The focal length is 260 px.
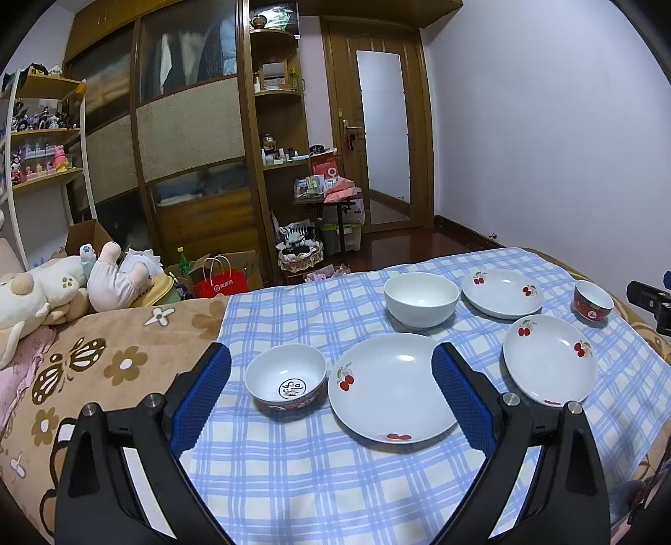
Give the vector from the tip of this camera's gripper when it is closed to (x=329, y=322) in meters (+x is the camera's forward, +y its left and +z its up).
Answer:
(0.346, 0.005, -0.057)

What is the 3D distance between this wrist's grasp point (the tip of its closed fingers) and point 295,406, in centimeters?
20.7

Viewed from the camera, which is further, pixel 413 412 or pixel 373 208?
pixel 373 208

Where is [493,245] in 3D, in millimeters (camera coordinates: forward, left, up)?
(1650, -1201, 204)

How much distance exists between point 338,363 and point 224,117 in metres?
1.366

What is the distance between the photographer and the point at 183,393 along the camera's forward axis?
0.224 ft

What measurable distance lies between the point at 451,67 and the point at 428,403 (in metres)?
2.343

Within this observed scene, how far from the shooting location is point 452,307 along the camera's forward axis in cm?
38.8

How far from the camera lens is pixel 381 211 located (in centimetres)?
223.4

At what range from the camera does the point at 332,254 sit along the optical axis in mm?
1815

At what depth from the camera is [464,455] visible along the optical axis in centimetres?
21.2

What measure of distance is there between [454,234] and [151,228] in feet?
7.663

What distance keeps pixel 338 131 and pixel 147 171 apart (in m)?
1.404

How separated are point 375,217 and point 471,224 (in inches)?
33.16

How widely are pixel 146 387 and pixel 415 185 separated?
2341 millimetres

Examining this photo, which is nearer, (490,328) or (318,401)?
(318,401)

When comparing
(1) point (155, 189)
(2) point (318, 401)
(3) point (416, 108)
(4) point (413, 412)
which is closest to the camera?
(4) point (413, 412)

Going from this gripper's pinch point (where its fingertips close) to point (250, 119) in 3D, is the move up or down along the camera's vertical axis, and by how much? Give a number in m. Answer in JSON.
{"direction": "up", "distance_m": 0.849}

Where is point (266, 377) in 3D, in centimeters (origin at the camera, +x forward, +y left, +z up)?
(34.7, 9.5, -15.2)

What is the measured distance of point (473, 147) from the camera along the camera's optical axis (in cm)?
160.4

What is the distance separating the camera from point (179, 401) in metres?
0.064

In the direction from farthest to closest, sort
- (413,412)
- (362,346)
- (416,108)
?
(416,108) > (362,346) > (413,412)

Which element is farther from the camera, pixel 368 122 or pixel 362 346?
pixel 368 122

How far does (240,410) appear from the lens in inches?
11.99

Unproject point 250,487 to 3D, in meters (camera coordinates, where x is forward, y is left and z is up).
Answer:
(0.202, 0.091, -0.238)

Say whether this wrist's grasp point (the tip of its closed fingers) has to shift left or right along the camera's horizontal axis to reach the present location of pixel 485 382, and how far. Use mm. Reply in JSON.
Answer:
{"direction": "right", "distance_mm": 54}

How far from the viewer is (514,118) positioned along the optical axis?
111.1 cm
